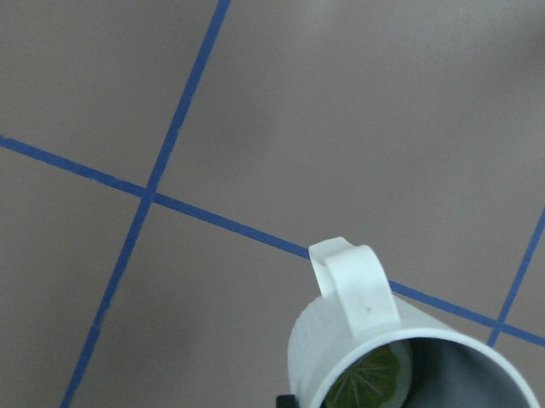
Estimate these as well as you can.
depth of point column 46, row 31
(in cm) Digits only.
35.1
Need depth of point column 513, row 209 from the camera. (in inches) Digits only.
16.9
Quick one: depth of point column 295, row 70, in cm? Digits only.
38.3
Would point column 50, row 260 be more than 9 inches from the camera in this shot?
yes
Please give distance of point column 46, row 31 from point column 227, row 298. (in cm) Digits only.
29.9
